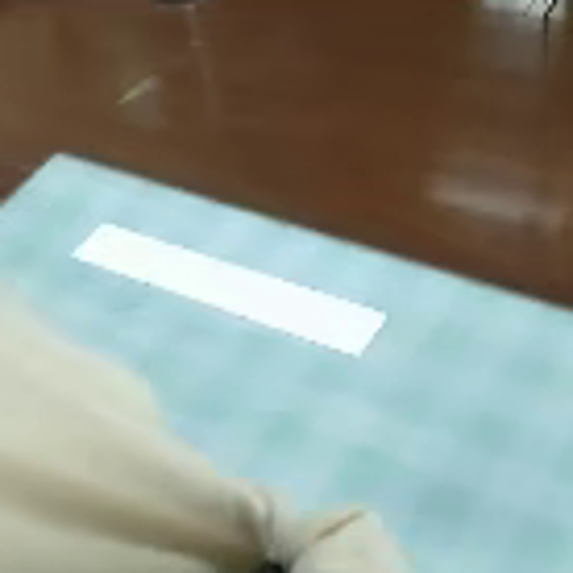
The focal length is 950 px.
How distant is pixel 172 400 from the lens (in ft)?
2.794

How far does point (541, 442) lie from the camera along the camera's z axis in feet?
2.493

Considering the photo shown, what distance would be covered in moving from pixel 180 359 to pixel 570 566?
39.3 centimetres

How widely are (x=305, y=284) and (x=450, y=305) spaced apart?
0.468ft

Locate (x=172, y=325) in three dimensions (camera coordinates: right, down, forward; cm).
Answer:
(-10.9, 3.8, 91.4)

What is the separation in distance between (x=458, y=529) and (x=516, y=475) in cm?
6.7

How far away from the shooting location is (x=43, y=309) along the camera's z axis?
960 mm

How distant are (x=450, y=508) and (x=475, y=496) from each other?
0.023 meters

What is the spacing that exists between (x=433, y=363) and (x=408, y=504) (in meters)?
0.143

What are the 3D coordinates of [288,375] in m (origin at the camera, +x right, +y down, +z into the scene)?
(0.002, 0.080, 0.850)

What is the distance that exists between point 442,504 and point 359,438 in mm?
94

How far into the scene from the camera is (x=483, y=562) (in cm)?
69.6

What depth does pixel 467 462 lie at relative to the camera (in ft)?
2.487

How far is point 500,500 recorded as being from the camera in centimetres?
73.0

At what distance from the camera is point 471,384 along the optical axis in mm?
810

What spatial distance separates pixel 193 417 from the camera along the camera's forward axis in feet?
2.736

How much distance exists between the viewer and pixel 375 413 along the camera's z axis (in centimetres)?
80.5

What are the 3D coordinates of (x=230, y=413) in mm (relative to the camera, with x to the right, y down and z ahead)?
(-49, 111, 830)
